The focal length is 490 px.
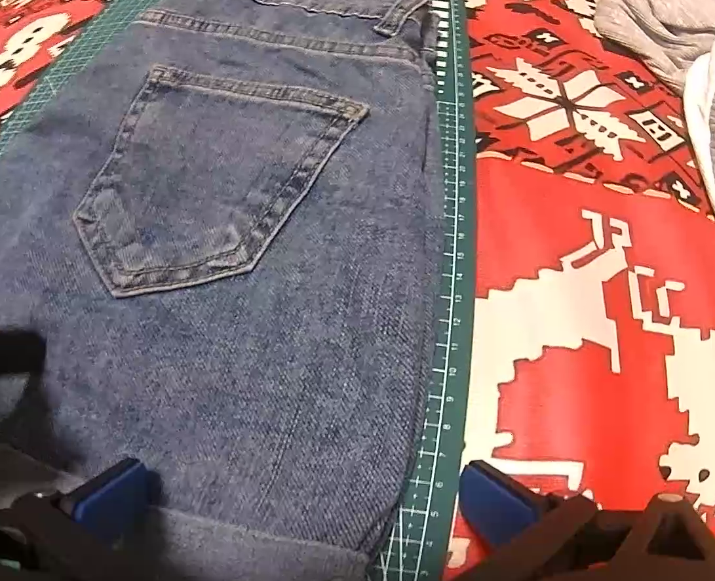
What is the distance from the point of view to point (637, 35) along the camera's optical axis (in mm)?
274

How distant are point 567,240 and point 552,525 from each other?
14.7cm

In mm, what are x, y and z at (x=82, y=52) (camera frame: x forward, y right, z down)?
(295, -200, -188)

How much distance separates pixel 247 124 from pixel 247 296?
0.291 feet

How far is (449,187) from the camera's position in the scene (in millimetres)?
209

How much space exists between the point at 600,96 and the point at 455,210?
0.470 feet

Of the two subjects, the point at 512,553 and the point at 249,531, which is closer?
the point at 512,553

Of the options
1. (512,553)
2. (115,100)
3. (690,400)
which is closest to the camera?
(512,553)

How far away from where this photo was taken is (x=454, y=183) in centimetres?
21.0

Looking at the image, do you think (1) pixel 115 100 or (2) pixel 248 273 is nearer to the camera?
(2) pixel 248 273

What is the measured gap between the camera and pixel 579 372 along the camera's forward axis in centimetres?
16.4

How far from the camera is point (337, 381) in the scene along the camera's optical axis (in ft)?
0.500

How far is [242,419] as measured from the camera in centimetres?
14.7

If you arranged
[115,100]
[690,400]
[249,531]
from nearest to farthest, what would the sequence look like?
[249,531], [690,400], [115,100]

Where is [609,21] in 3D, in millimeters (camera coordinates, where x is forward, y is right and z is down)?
(290, 191, -206)

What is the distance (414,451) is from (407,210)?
0.298 ft

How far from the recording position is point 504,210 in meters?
0.202

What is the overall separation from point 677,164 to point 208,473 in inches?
10.76

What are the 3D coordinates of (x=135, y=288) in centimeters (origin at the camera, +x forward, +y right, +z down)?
(17.2, -8.4, -0.2)

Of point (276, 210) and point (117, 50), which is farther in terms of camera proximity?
point (117, 50)

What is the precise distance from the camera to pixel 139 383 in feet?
0.505

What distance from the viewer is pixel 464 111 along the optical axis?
0.236 m

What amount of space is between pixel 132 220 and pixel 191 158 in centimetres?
3.8
